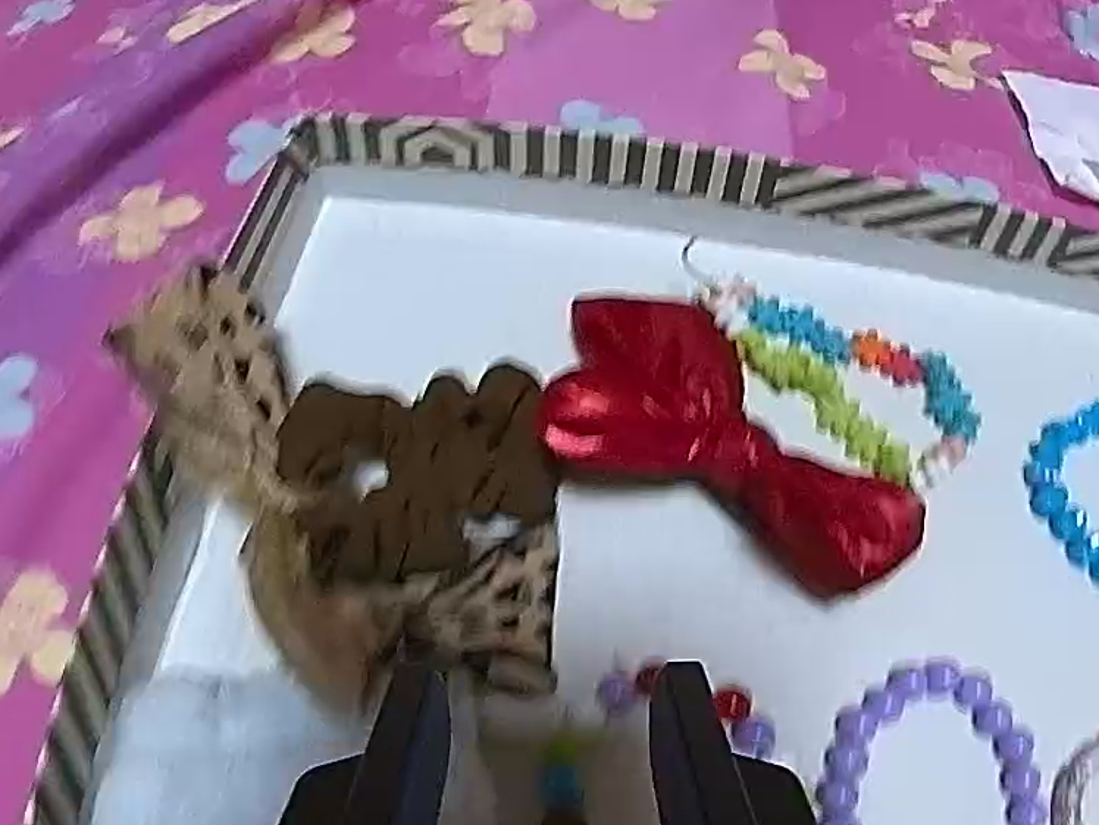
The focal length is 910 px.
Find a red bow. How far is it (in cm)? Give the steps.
Pixel: (654, 396)
Edges: (581, 359), (921, 536)
Size in the image = sqrt((921 - 581)**2 + (536 - 359)**2) = 383 px
True size ~ 10.0 cm
Depth = focal length * true size / size in the image = 910 * 10.0 / 383 = 23.8 cm
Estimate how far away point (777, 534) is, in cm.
21.3
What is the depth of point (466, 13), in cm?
33.3
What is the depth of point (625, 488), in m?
0.24
